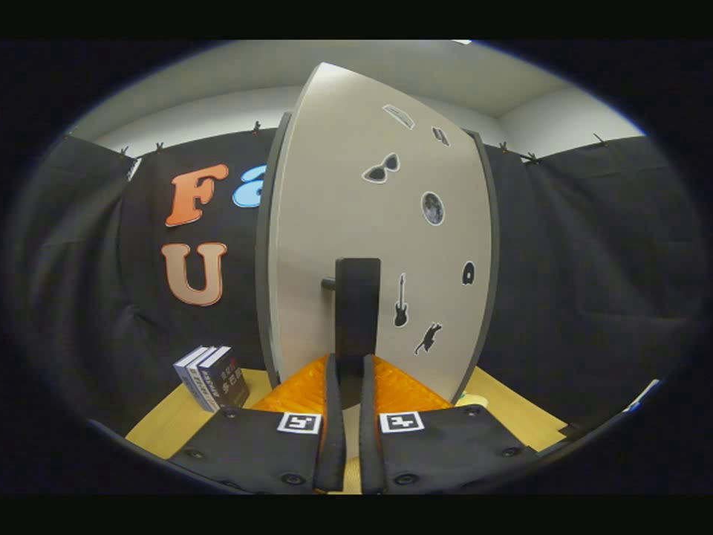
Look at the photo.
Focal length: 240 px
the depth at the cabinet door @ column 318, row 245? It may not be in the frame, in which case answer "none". 0.145m or so.
